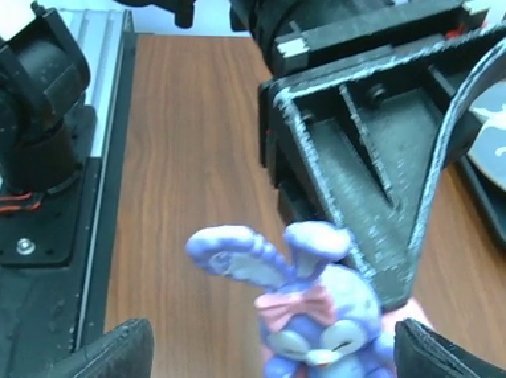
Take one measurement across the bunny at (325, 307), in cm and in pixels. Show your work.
Physical size ≈ 3.5 cm
Endpoints: (265, 344), (365, 283)
Size in pixels = √((365 − 265)² + (344 − 283)²) = 117 px
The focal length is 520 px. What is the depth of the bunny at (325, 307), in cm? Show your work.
Distance from the camera = focal length × physical size ÷ size in pixels = 520 × 3.5 ÷ 117 = 15.6 cm
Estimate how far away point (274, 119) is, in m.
0.19
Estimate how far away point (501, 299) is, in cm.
44.3
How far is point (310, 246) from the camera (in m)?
0.13
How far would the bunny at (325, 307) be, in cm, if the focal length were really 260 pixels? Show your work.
Distance from the camera = focal length × physical size ÷ size in pixels = 260 × 3.5 ÷ 117 = 7.8 cm
